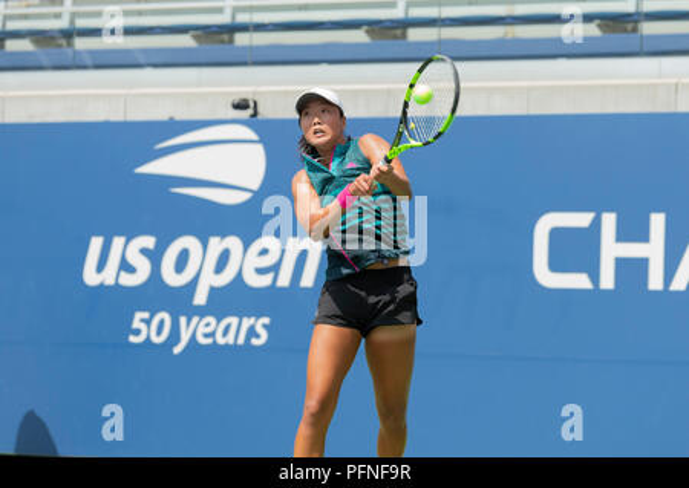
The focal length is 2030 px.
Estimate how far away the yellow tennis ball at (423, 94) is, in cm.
857.8
